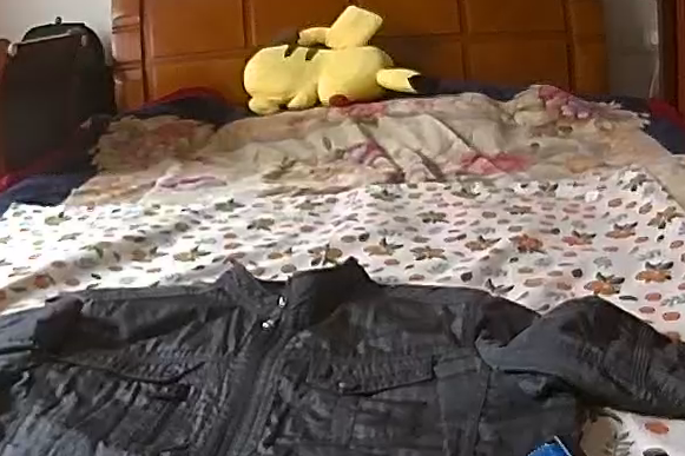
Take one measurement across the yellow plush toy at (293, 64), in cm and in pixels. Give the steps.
Physical size ~ 37.6 cm
Endpoints: (242, 74), (379, 49)
Size in pixels = sqrt((379 - 242)**2 + (74 - 49)**2) = 139 px
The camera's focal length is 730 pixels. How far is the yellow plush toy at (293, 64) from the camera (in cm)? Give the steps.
Depth = focal length * physical size / size in pixels = 730 * 37.6 / 139 = 197.5 cm
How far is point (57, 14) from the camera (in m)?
2.287
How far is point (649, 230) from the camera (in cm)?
85.8
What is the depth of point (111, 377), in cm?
68.3
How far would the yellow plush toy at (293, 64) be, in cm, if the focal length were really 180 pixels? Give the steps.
Depth = focal length * physical size / size in pixels = 180 * 37.6 / 139 = 48.7 cm
